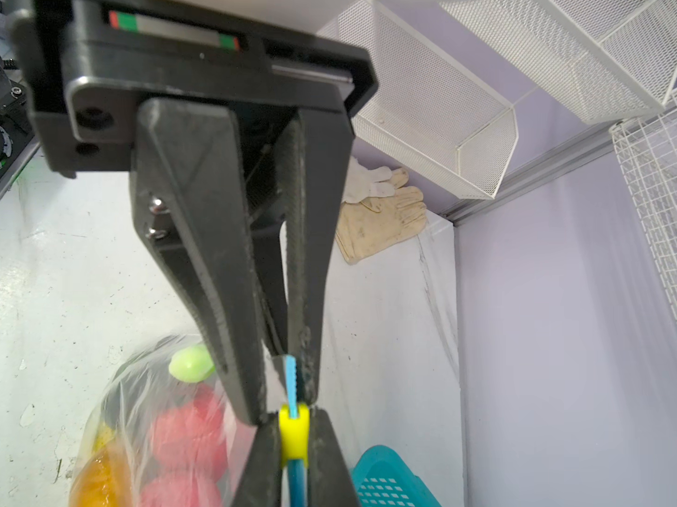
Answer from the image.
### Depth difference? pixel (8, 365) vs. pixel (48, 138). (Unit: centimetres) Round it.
19 cm

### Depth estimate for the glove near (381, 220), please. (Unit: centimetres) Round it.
61 cm

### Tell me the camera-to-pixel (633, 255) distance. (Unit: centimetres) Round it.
49 cm

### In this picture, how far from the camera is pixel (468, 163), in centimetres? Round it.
54 cm

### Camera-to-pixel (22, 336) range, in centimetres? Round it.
28 cm

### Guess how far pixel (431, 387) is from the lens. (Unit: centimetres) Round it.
55 cm

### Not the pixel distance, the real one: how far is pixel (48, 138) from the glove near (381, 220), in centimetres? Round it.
55 cm

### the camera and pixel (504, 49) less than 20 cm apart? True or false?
false

